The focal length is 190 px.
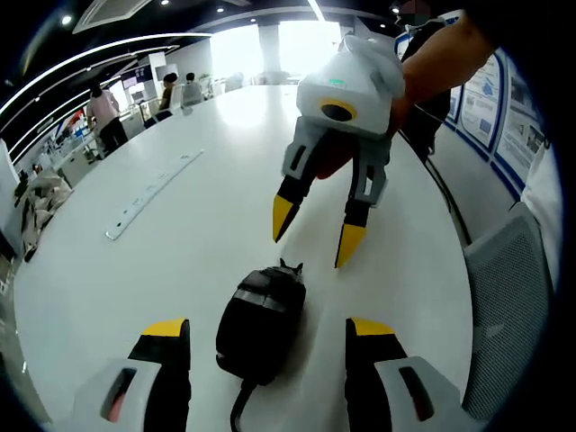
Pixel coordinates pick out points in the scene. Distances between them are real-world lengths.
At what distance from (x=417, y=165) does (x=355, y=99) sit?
0.423m

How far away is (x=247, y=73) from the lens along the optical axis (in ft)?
11.605

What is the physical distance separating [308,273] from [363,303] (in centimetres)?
7.0

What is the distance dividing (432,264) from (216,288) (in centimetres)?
28.1

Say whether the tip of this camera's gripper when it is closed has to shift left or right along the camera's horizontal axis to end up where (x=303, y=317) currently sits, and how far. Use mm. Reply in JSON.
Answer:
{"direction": "right", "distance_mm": 22}

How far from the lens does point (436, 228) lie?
23.8 centimetres

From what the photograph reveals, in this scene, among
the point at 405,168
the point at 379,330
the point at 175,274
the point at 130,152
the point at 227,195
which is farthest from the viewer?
the point at 130,152

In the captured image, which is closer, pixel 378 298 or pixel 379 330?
pixel 379 330

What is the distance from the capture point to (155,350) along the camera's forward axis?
0.062 meters

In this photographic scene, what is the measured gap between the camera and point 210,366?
138mm

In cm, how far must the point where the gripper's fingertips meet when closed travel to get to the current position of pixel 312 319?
6.9

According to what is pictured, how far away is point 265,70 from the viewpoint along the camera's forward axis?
135.87 inches

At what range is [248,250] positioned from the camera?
227 millimetres

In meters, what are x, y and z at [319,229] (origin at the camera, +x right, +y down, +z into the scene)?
(0.056, 0.001, 0.246)

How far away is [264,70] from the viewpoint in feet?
11.328

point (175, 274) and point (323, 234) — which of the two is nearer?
point (175, 274)

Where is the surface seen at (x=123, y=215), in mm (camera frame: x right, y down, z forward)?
(-299, -25, 284)

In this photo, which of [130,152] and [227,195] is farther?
[130,152]

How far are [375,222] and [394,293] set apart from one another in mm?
109

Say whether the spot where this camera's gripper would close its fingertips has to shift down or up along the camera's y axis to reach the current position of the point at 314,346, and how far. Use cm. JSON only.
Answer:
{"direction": "down", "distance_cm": 5.2}

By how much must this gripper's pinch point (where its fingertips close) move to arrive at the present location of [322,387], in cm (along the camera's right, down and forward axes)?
(3.7, 8.4, 0.8)

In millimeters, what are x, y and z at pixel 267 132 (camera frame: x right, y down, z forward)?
(-26, -262, 477)

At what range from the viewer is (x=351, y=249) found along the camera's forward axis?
0.176 meters

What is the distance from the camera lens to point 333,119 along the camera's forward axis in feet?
0.425

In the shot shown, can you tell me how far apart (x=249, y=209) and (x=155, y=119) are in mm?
3282

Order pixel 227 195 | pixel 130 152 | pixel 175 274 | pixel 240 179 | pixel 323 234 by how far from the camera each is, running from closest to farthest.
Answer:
pixel 175 274 < pixel 323 234 < pixel 227 195 < pixel 240 179 < pixel 130 152
